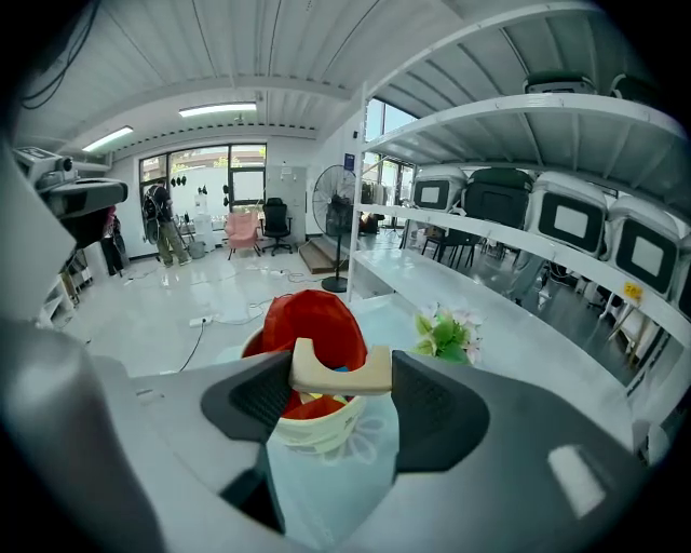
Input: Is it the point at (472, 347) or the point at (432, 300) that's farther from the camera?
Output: I'd go with the point at (432, 300).
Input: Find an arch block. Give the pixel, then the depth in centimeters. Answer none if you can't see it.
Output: (337, 377), 8.6cm
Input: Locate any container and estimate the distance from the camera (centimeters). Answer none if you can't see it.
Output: (314, 323), 26.3cm
